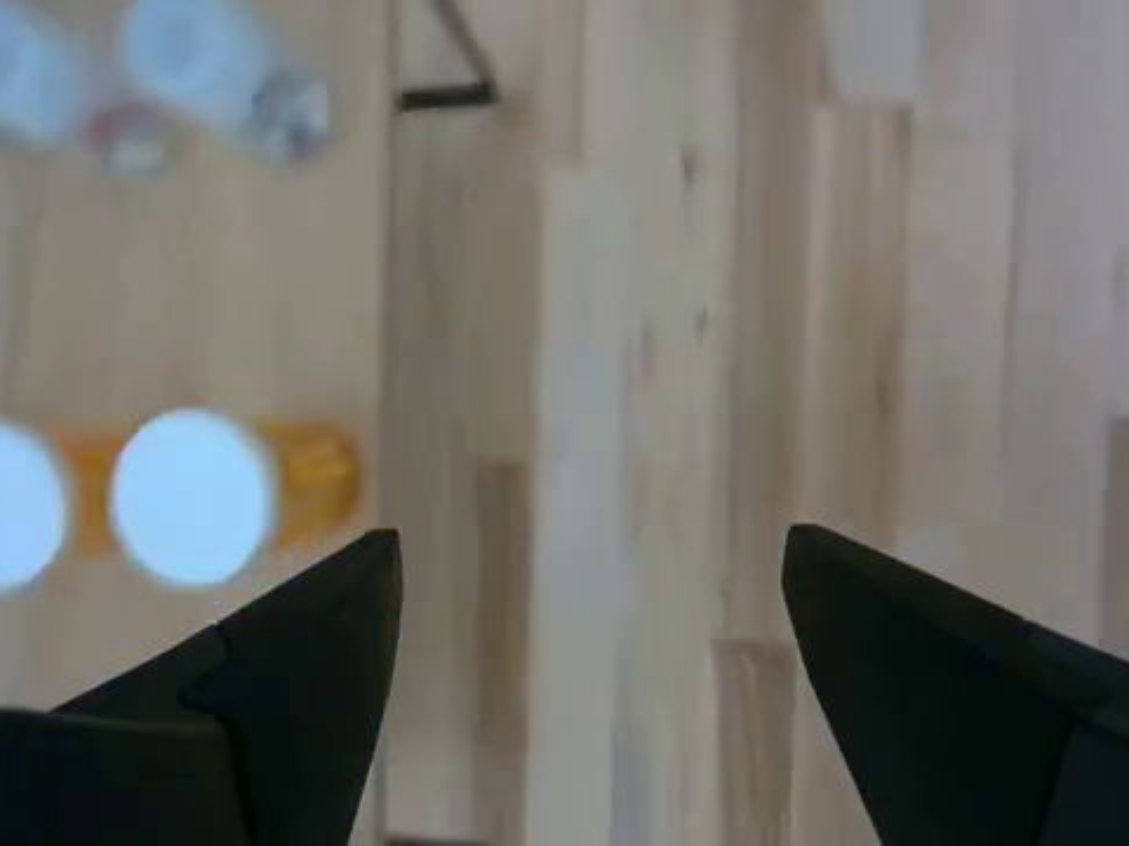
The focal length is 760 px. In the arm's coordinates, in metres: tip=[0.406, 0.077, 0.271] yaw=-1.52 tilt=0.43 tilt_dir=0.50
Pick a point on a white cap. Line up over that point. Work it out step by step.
White cap: at (194, 501)
Spot straight below the gripper: (654, 490)
Gap right in the image: about -0.105 m
Gap up in the image: about 0.004 m
Image right, in the arm's axes = (cos(yaw), sin(yaw)) = (cos(-1.52), sin(-1.52)) = (0.051, -0.999)
Image up, in the arm's axes = (-sin(yaw), cos(yaw)) = (0.999, 0.051)
Move = gap right * image right + gap up * image up = -0.105 * (0.051, -0.999) + 0.004 * (0.999, 0.051) = (-0.001, 0.105) m
Target = tip + move = (0.406, 0.077) + (-0.001, 0.105) = (0.405, 0.182) m
Distance to move = sqrt((-0.001)^2 + 0.105^2) = 0.105 m
Lined up before moving (within 0.02 m)? 0.105 >= 0.02, so no
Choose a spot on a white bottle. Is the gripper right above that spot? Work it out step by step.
White bottle: at (210, 66)
Spot straight below the gripper: (654, 490)
Gap right in the image: about -0.108 m
Gap up in the image: about 0.120 m
Image right, in the arm's axes = (cos(yaw), sin(yaw)) = (cos(-1.52), sin(-1.52)) = (0.051, -0.999)
Image up, in the arm's axes = (-sin(yaw), cos(yaw)) = (0.999, 0.051)
Move = gap right * image right + gap up * image up = -0.108 * (0.051, -0.999) + 0.120 * (0.999, 0.051) = (0.114, 0.114) m
Target = tip + move = (0.406, 0.077) + (0.114, 0.114) = (0.520, 0.191) m
Distance to move = sqrt(0.114^2 + 0.114^2) = 0.161 m
Lined up (within 0.02 m)? 0.161 >= 0.02, so no
